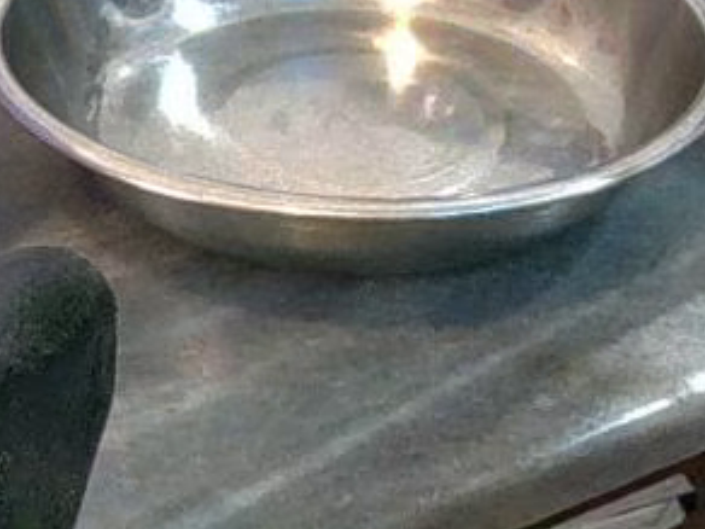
Given pixel 498,339 and pixel 573,37, the farther one from the lens is pixel 573,37.
The camera is separated from pixel 283,131 by 236mm.
The picture puts pixel 363,18 at a depth of 265mm.
The picture puts pixel 211,344 at a depth of 182mm.
Pixel 578,346 is at a depth of 186mm.
The straight-line distance between pixel 363,18 and pixel 578,346 is 120mm.
